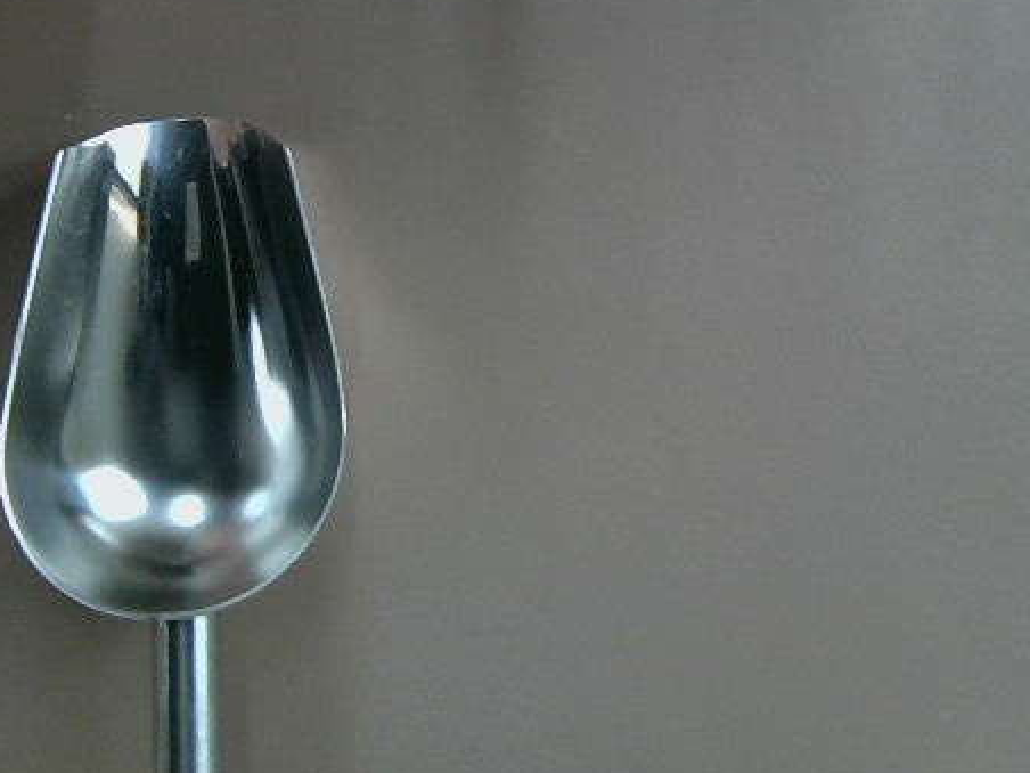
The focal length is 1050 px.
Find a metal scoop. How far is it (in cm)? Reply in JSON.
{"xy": [174, 370], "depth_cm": 31.1}
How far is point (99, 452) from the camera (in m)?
0.306
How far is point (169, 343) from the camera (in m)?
0.312
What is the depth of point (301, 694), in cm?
34.1
